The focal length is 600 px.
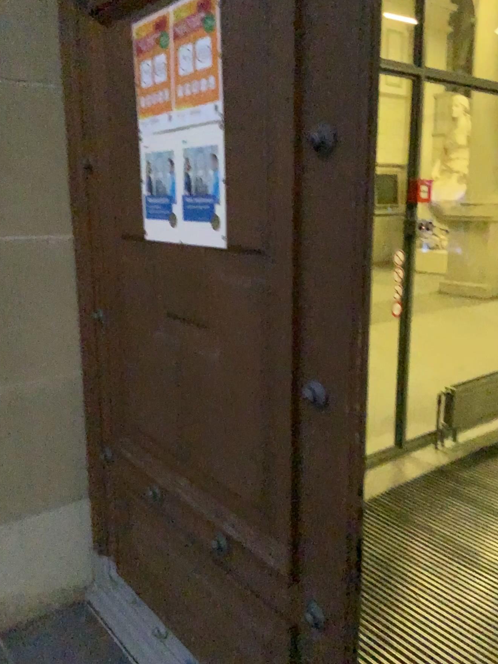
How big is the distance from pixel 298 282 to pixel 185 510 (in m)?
0.90

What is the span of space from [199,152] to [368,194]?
1.94 feet

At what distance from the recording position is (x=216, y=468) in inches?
65.4

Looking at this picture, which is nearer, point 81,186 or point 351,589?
point 351,589

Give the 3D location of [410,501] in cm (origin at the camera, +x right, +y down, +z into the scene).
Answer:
(87, 91, 327)

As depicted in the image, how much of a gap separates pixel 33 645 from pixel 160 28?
6.89 feet

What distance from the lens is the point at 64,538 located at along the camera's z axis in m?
2.36

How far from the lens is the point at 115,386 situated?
2114mm

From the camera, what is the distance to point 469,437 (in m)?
4.00

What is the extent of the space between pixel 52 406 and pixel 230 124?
52.3 inches

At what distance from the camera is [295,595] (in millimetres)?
1448

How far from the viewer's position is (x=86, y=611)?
92.3 inches

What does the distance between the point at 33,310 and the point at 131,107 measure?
809mm

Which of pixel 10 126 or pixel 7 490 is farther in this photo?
pixel 7 490

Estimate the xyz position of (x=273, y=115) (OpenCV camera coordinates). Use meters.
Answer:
(0.05, -0.47, 1.28)

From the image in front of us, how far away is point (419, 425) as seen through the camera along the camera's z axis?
14.5ft

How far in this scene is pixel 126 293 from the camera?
6.41 feet

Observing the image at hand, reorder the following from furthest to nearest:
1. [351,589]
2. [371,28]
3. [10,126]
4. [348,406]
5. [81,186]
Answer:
[81,186], [10,126], [351,589], [348,406], [371,28]

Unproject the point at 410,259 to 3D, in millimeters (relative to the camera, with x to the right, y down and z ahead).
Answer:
(991, -444, 3661)

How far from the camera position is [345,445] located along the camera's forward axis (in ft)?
3.93

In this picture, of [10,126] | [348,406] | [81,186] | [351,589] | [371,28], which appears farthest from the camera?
[81,186]

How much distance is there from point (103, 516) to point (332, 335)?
4.99ft
